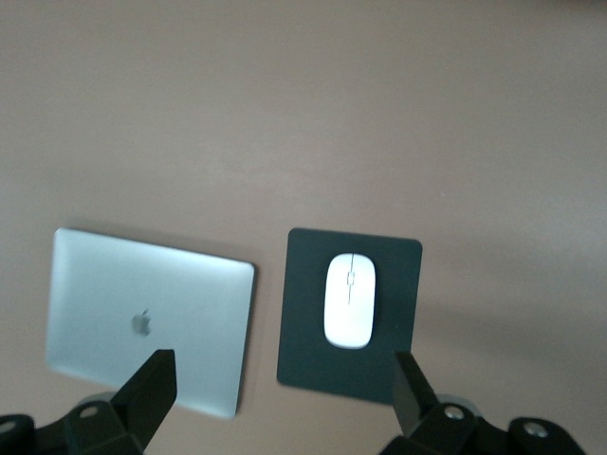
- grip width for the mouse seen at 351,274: 5.8 cm
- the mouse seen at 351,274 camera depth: 43.3 cm
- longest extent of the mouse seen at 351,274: 11.5 cm
